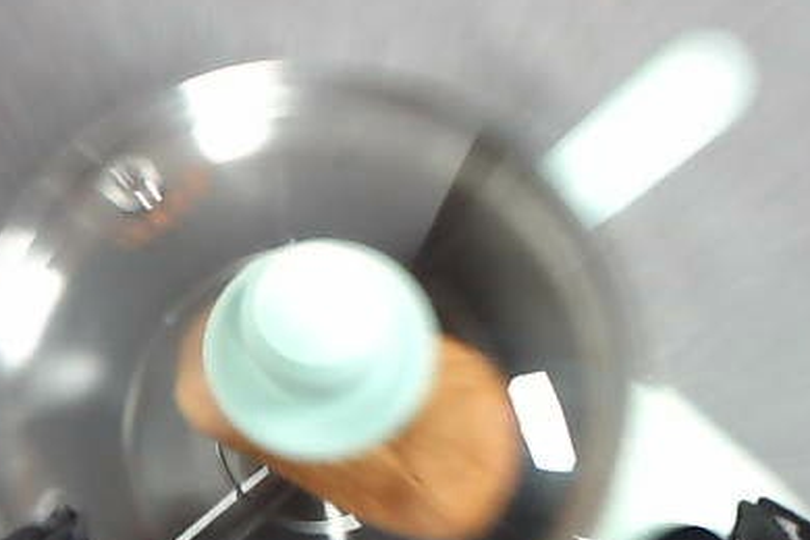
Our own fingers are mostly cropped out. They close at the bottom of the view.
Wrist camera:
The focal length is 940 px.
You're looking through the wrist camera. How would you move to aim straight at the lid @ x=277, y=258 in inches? Left: 1.1 in and up: 0.6 in.
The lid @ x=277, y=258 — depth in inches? 7.2 in.
